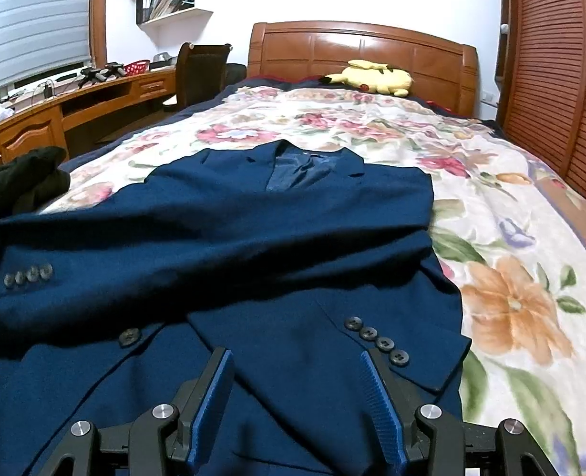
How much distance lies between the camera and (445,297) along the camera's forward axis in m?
0.228

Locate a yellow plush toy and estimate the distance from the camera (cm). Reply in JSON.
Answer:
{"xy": [370, 77], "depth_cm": 141.8}

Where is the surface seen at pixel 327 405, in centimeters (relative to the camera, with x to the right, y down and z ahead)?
(1.8, 8.5, 13.3)

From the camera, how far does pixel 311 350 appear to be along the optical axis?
0.572 feet

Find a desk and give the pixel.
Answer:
(36, 123)

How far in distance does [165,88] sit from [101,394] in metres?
1.984

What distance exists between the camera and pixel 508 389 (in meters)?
0.152

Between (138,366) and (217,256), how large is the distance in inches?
3.76

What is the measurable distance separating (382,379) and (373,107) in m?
1.365

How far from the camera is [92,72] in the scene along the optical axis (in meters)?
1.225

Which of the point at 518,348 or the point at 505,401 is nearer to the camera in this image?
the point at 505,401

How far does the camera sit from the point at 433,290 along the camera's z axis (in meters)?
0.235

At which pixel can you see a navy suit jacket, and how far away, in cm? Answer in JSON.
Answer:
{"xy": [251, 242], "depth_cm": 22.3}

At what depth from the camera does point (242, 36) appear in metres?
1.722

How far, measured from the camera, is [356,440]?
0.362ft

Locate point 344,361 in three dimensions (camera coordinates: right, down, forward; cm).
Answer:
(3.3, 7.6, 17.0)

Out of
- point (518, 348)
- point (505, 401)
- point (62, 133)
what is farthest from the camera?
point (62, 133)

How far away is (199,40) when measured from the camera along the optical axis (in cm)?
178.9

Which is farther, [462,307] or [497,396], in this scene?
[462,307]

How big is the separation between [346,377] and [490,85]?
2.127 metres
